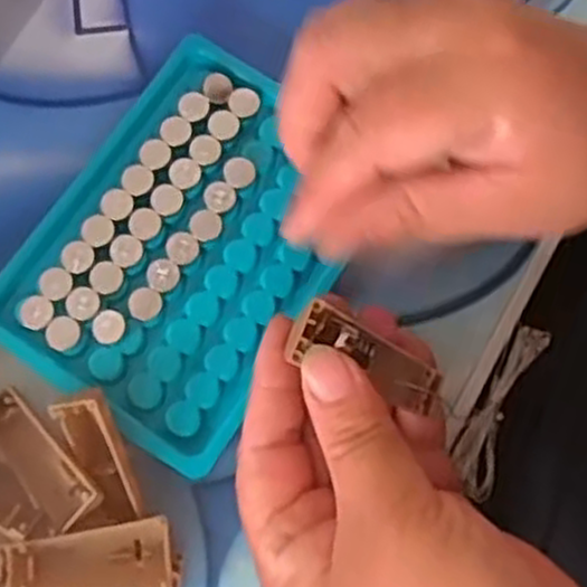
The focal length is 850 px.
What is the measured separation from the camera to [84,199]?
303mm

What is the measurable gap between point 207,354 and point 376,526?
0.09 m

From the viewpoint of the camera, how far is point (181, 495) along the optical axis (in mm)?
288

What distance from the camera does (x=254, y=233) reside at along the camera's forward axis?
30.2cm

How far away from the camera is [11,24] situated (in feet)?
1.04

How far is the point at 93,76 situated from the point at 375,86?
131 mm

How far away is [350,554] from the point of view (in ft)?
0.76

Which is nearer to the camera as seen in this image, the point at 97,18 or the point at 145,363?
the point at 145,363

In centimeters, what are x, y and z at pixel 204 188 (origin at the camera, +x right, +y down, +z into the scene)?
(-3.2, -3.8, 30.2)

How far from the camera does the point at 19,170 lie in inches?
12.20

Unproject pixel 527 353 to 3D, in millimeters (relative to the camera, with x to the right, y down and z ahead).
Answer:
(81, 21, 310)

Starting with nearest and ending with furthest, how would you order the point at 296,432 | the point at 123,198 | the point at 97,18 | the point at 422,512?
the point at 422,512 < the point at 296,432 < the point at 123,198 < the point at 97,18

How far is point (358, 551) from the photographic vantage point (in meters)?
0.23

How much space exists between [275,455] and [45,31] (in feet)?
0.61

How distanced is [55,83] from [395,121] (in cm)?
15.2

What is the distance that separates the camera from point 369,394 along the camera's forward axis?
0.25 meters

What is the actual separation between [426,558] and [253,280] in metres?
0.11

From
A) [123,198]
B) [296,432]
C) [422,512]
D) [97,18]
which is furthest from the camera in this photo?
[97,18]

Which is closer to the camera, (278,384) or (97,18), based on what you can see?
(278,384)

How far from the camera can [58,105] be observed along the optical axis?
316mm

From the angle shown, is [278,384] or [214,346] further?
[214,346]

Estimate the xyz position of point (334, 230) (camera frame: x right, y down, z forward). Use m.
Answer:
(0.012, -0.018, 0.249)

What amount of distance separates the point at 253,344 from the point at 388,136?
96 mm
